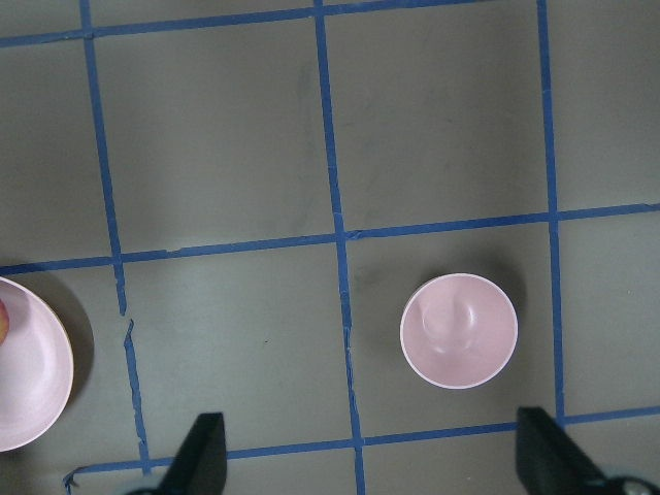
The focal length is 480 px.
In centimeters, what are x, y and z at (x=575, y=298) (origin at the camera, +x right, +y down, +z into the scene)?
(27.6, 5.6, 54.0)

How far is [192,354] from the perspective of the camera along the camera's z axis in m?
0.53

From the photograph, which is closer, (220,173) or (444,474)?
(220,173)

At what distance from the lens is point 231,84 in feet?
1.65

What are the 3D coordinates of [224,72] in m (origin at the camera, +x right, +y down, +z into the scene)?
(-0.112, -0.185, 0.502)

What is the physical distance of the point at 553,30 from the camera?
0.51m

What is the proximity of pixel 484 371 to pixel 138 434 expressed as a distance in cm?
39.0

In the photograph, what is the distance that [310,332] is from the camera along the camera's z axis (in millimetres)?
536

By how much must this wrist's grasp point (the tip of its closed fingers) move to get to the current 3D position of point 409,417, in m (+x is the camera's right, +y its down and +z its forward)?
(0.078, 0.136, 0.390)

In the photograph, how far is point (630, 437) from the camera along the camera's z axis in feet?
1.84

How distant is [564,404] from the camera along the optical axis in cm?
55.4

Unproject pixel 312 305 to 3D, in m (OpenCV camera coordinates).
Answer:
(-0.020, 0.063, 0.532)

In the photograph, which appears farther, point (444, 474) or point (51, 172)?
point (444, 474)

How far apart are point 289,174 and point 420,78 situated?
172mm

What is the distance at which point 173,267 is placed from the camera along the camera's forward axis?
0.52m

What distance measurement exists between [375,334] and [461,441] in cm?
16.4

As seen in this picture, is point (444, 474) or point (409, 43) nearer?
point (409, 43)

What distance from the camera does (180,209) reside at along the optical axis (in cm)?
51.6

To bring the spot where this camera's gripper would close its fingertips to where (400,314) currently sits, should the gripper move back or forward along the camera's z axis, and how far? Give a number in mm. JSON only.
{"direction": "forward", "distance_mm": 377}

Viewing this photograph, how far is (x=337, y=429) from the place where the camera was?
1.802 ft

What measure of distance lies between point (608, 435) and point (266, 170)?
0.50 m

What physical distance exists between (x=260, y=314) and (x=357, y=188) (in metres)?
0.17

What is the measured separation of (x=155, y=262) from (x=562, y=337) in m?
0.46

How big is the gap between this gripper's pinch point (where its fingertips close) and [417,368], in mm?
355

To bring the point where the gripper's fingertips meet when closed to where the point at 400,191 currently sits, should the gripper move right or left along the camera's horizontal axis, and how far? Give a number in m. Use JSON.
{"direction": "right", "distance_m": 0.063}
